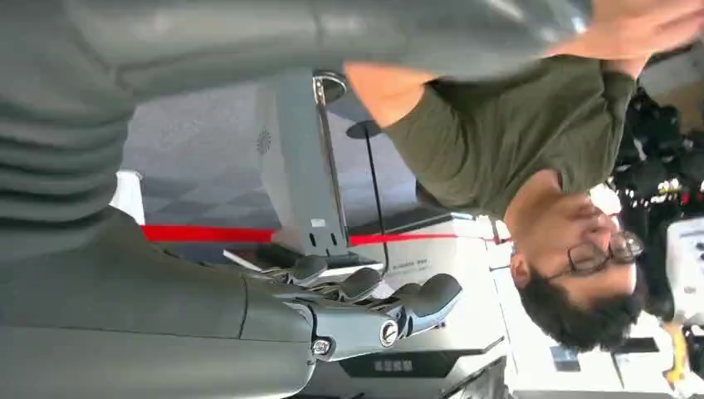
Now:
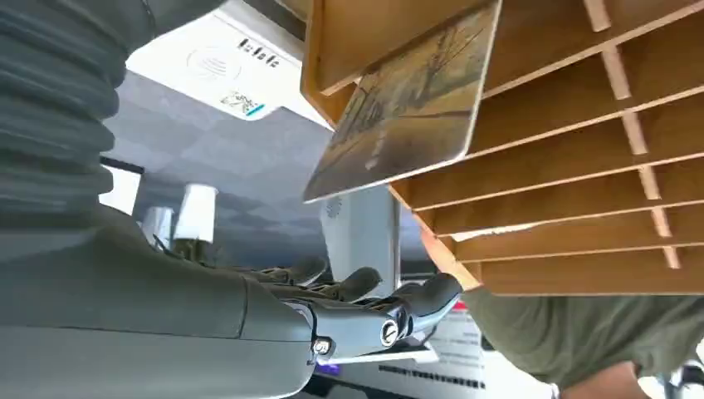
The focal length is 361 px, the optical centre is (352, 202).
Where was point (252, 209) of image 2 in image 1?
[186, 192]
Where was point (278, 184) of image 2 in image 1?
[208, 157]
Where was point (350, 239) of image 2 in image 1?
[286, 169]
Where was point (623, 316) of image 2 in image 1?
[530, 130]
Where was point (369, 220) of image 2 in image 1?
[302, 150]
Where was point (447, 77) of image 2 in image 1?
out of view
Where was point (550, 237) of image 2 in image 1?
out of view
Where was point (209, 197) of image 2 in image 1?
[134, 182]
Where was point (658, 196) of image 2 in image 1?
out of view
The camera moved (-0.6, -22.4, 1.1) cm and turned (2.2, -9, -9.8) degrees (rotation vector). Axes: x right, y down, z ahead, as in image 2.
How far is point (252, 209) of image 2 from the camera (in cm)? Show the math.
Same point in image 1: (186, 192)
Lens distortion: small
Without the rotation = (186, 192) rotated by (-2.2, 9, 9.8) degrees = (253, 184)
Parallax in y = 184 − 209 = -25 px
Pixels from centre = 184 − 202 = -18 px
Depth = (focal length × move down − pixels from centre × move ahead) ÷ parallax = (361 × (-22.4) − (-18) × 1.1) ÷ (-25) = (-8086.4 − (-19.8)) ÷ (-25) = -8066.6 ÷ (-25) = 322.7 cm
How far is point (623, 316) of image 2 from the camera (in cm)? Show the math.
Same point in image 1: (530, 130)
Lens distortion: small
Without the rotation = (530, 130) rotated by (-2.2, 9, 9.8) degrees = (615, 177)
Parallax in y = 177 − 316 = -139 px
Pixels from centre = 177 − 202 = -25 px
Depth = (focal length × move down − pixels from centre × move ahead) ÷ parallax = (361 × (-22.4) − (-25) × 1.1) ÷ (-139) = (-8086.4 − (-27.5)) ÷ (-139) = -8058.9 ÷ (-139) = 58.0 cm
